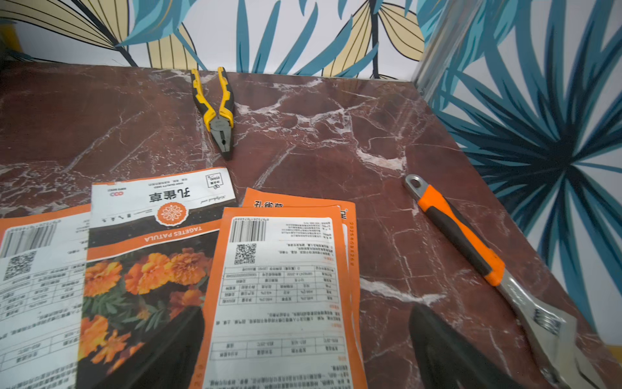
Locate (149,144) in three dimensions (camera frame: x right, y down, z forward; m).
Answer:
(-0.180, -0.050, 0.251)

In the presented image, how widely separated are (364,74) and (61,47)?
0.51 meters

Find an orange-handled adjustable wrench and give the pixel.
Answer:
(471,249)

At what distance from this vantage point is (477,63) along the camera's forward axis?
361mm

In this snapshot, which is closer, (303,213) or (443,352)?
(443,352)

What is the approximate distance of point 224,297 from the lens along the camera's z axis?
0.532 feet

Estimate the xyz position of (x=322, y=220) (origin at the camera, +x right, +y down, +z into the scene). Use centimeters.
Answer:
(1.6, 2.6, 21.4)

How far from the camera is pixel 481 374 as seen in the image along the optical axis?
60 mm

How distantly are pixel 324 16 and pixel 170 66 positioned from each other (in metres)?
0.28

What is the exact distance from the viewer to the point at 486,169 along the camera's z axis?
33.6 centimetres

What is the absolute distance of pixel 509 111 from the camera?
312 millimetres

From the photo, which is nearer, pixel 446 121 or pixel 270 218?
pixel 270 218

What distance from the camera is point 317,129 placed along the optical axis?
304 millimetres

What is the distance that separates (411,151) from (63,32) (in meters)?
0.54

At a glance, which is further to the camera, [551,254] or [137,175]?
[551,254]

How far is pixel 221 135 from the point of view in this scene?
0.25 meters

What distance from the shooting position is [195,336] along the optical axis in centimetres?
9.0

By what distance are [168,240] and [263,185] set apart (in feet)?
0.32
